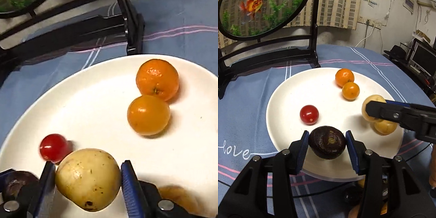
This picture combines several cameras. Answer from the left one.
Input: the yellow fruit near (89, 184) how wide
Output: 3.7 centimetres
Input: At what distance from the camera does the yellow fruit near (89, 184) appear?
Output: 10.5 centimetres
